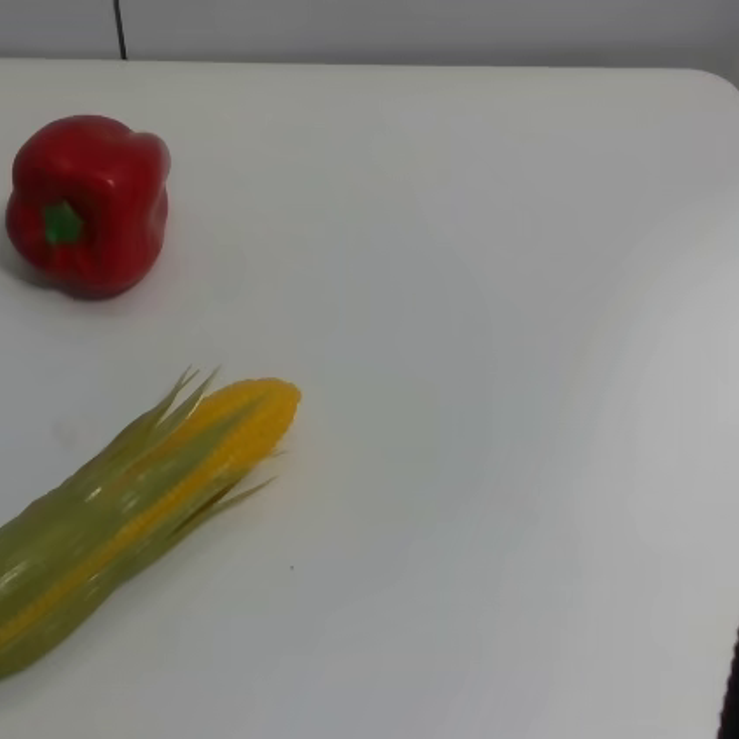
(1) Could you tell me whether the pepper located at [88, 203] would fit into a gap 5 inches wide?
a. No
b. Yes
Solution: b. Yes
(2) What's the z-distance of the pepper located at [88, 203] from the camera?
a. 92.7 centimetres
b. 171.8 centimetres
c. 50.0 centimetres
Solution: c. 50.0 centimetres
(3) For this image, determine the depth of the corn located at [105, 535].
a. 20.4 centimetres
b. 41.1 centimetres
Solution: b. 41.1 centimetres
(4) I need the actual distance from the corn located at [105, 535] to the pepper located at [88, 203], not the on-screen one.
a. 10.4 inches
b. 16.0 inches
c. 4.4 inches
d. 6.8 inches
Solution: d. 6.8 inches
